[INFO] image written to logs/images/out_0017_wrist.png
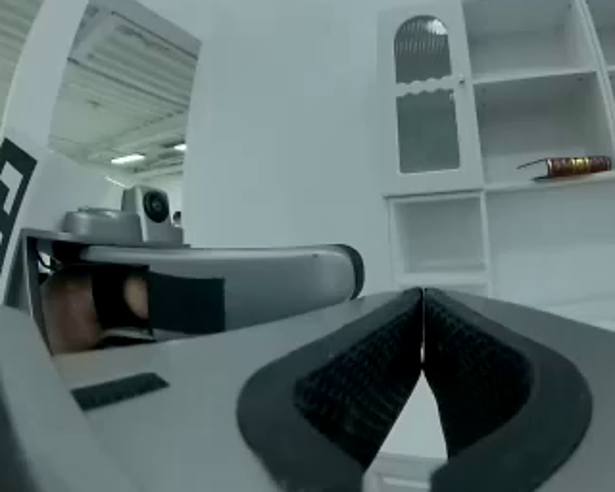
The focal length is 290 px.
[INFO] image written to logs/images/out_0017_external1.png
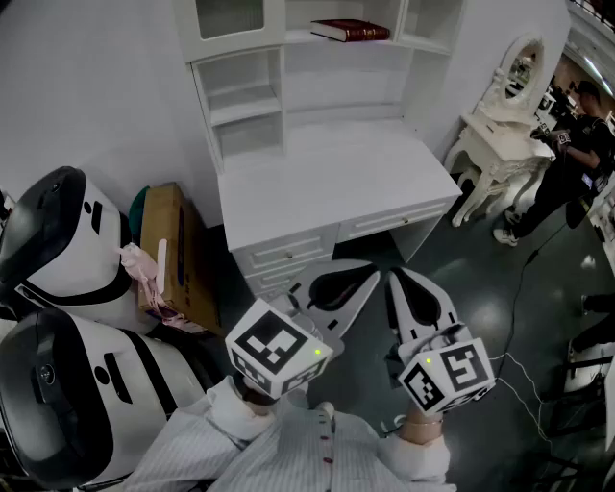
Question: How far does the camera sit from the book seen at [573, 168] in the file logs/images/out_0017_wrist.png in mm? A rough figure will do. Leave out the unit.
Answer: 499

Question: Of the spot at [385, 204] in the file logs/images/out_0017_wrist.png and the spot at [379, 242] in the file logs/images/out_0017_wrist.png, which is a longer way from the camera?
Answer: spot at [379, 242] in the file logs/images/out_0017_wrist.png

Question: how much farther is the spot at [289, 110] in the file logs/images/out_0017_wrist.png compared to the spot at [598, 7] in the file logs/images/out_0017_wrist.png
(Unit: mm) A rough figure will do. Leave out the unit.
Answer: 900

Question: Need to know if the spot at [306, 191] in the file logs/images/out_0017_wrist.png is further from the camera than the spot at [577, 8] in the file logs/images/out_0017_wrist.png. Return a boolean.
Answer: True

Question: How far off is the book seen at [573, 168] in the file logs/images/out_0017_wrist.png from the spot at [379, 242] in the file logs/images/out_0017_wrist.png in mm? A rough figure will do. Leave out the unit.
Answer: 734

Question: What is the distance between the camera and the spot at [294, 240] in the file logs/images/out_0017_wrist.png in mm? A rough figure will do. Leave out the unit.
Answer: 1339

